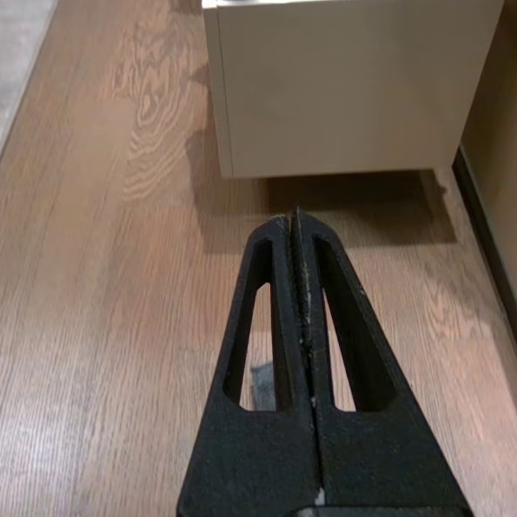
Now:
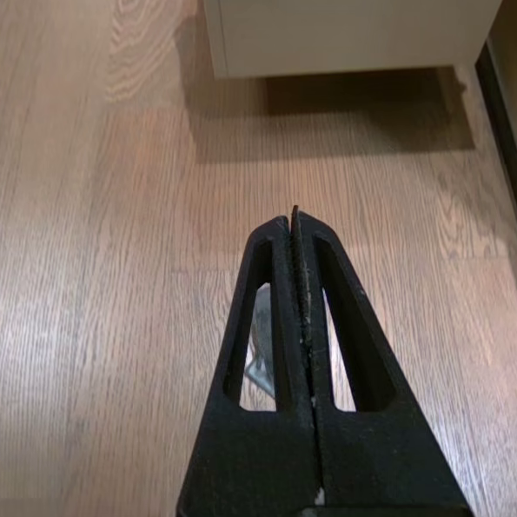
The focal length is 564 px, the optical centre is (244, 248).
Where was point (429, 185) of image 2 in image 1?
[416, 273]
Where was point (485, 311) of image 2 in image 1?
[473, 388]
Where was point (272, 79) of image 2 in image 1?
[273, 180]
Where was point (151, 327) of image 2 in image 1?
[158, 401]
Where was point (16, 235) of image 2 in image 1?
[35, 316]
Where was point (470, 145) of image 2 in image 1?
[452, 239]
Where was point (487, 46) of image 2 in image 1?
[461, 151]
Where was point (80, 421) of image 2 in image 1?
[85, 493]
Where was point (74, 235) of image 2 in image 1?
[88, 317]
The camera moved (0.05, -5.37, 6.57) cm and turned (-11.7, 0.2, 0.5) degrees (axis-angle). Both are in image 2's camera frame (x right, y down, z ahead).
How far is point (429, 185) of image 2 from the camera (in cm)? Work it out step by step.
Same point in image 1: (416, 273)
Lens distortion: small
Corrected for the turn = (416, 273) rotated by (11.7, -0.2, -0.5) degrees = (416, 156)
Shift in y = 156 - 185 = -29 px
Pixels from centre = 156 - 248 = -92 px
Depth = (focal length * move down - pixels from centre * move ahead) / shift = (564 * (-5.37) - (-92) * 6.57) / (-29) = (-3028.68 - (-604.44)) / (-29) = -2424.24 / (-29) = 83.6 cm
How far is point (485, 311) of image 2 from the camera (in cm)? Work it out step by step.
Same point in image 1: (473, 388)
Lens distortion: small
Corrected for the turn = (473, 388) rotated by (11.7, -0.2, -0.5) degrees = (465, 268)
Shift in y = 268 - 311 = -43 px
Pixels from centre = 268 - 248 = 20 px
Depth = (focal length * move down - pixels from centre * move ahead) / shift = (564 * (-5.37) - 20 * 6.57) / (-43) = (-3028.68 - 131.4) / (-43) = -3160.08 / (-43) = 73.5 cm
